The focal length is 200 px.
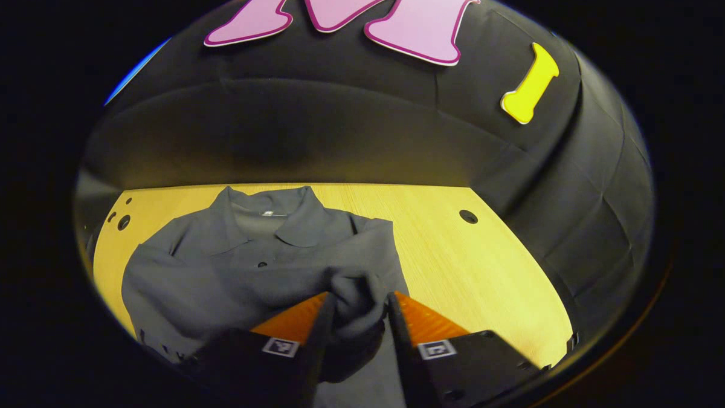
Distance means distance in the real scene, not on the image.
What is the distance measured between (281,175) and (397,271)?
0.287 metres

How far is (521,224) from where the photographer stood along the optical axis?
476 millimetres

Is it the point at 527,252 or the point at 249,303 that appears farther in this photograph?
the point at 527,252

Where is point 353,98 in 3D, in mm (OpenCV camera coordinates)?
(-13, -170, 238)

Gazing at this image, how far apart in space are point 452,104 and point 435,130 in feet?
0.221

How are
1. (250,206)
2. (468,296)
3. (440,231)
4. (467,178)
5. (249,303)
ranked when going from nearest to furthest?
(249,303), (468,296), (250,206), (440,231), (467,178)

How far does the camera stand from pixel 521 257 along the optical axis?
12.90 inches

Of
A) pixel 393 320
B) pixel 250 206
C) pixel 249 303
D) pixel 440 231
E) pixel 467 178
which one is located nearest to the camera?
pixel 393 320

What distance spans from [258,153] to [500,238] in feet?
1.813

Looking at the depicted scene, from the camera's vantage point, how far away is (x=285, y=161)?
321mm

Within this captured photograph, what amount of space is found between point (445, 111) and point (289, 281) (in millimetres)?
379

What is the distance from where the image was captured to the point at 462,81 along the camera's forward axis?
220 mm

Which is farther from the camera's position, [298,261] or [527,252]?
[527,252]

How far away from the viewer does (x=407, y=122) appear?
0.293 metres

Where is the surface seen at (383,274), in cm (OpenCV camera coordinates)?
(2.8, 11.0, 24.8)

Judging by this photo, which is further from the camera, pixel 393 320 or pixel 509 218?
pixel 509 218

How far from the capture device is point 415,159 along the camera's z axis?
38.4 centimetres

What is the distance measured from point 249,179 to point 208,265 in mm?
208

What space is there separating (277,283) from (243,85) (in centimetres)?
29.5

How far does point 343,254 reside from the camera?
0.261 m

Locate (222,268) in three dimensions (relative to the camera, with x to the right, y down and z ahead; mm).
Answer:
(-194, 99, 202)

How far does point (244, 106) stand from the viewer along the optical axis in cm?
20.0

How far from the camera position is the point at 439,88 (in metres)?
0.234
